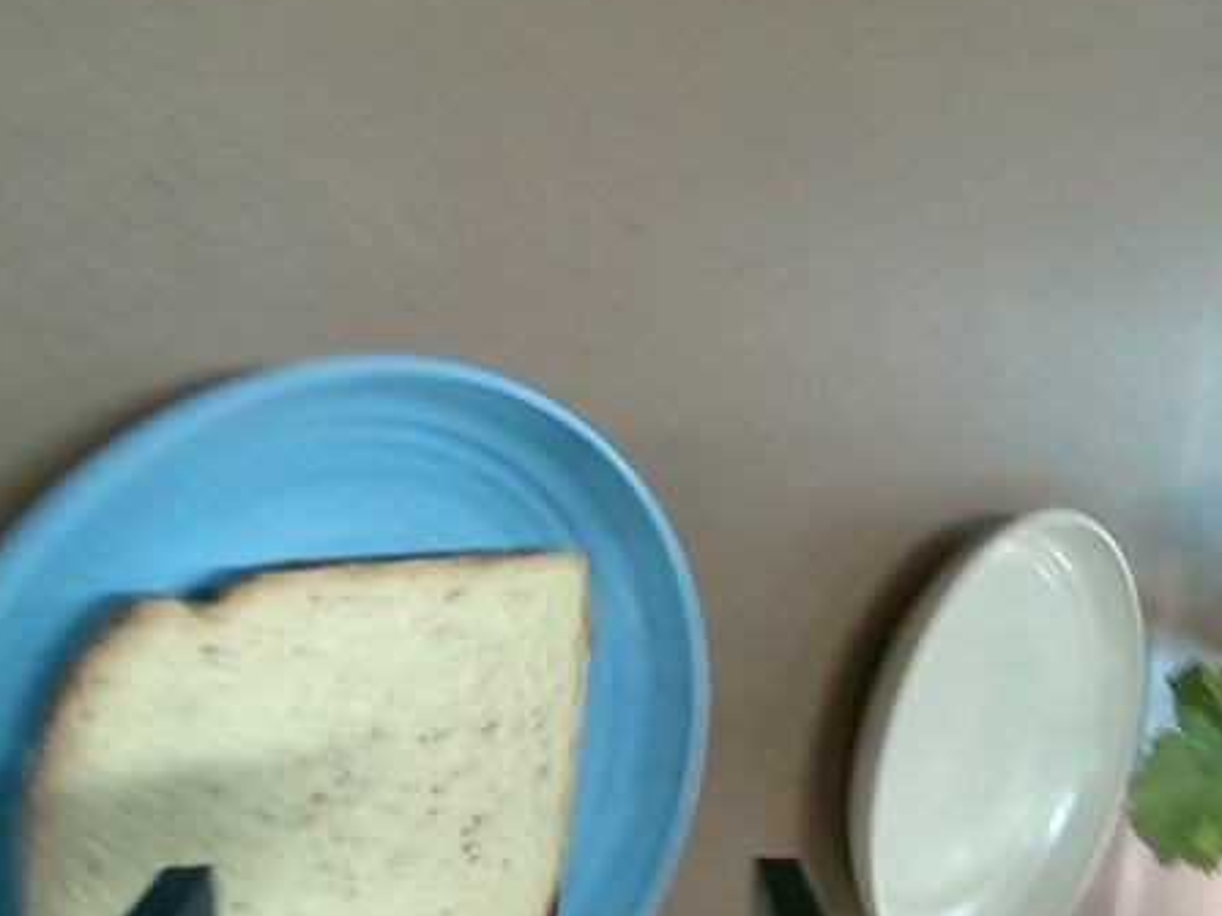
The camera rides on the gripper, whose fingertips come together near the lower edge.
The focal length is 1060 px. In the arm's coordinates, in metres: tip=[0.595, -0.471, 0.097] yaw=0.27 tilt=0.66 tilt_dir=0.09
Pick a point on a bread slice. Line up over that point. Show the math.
Bread slice: pixel (337, 734)
Where the gripper would land: (277, 732)
Error right in the picture: about 0.013 m
Error up in the picture: about -0.004 m
Picture right, in the arm's axes = (cos(yaw), sin(yaw)) = (cos(0.27), sin(0.27)) = (0.964, 0.267)
Picture up, in the arm's axes = (-sin(yaw), cos(yaw)) = (-0.267, 0.964)
Move = error right * picture right + error up * picture up = 0.013 * (0.964, 0.267) + (-0.004) * (-0.267, 0.964) = (0.014, 0.000) m
New position = tip + move = (0.595, -0.471) + (0.014, 0.000) = (0.609, -0.471) m
Distance to move = sqrt(0.014^2 + 0.000^2) = 0.014 m
Lined up to begin with (within 0.02 m)? 0.014 < 0.02, so yes
